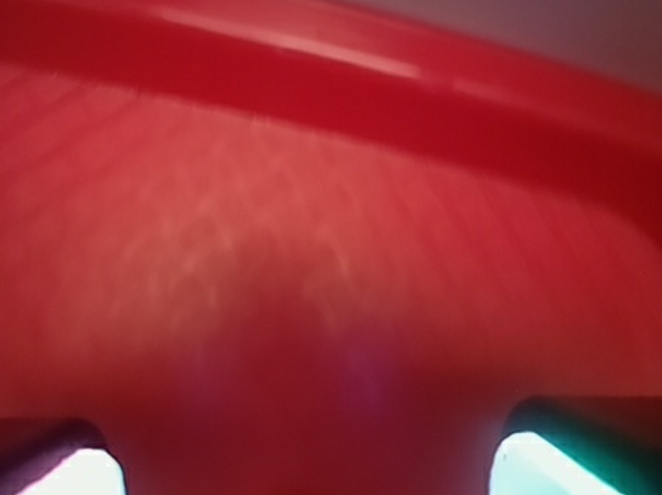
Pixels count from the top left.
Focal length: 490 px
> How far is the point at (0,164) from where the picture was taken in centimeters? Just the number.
8.9
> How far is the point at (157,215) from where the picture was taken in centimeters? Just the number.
9.4
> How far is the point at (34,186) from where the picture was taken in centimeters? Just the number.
9.0
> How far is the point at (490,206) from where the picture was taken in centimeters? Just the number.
10.5
